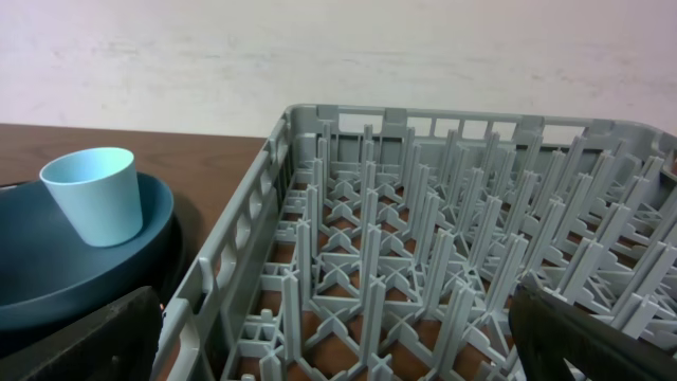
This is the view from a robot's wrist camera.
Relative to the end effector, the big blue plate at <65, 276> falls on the left.
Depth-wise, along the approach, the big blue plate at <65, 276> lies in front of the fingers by 0.178 m.
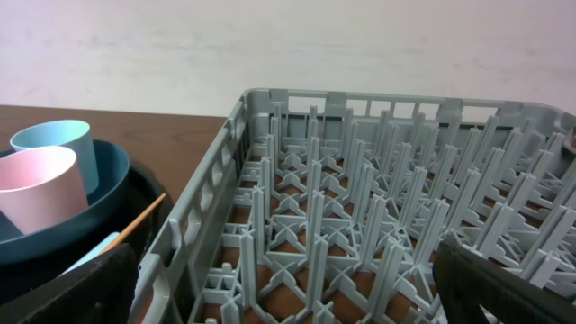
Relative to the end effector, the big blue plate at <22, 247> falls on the left.
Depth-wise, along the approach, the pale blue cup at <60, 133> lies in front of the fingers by 0.265 m.
